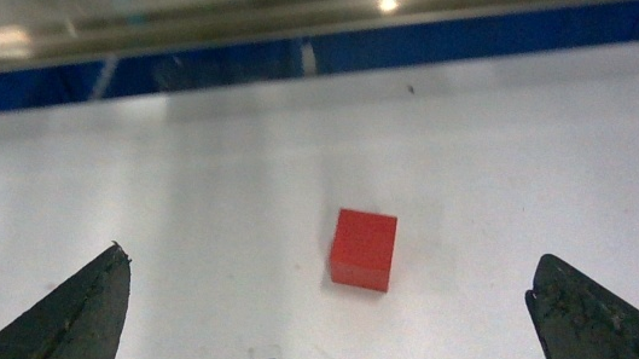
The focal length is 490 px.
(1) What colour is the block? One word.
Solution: Red
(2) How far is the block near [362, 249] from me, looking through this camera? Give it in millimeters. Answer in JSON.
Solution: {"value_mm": 282}
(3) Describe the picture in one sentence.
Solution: A small red block sits on a white surface between two black gripper fingers, with a blue strip and a metallic-looking bar along the top.
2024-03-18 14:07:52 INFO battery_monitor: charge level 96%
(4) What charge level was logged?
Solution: 96%
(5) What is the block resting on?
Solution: The block is resting on a white surface.
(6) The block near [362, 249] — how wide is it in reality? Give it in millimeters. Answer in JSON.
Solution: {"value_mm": 35}
